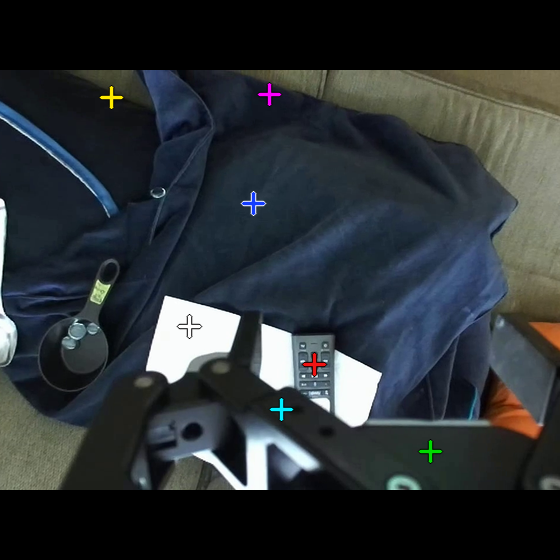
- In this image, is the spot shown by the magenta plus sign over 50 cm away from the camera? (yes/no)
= Yes.
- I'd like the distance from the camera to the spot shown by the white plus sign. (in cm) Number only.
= 52.7
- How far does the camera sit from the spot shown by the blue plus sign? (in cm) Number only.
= 53.1
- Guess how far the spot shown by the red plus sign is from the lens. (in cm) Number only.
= 50.1
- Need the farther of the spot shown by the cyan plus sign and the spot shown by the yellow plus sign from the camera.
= spot shown by the yellow plus sign
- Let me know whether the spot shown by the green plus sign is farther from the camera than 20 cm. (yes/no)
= No.
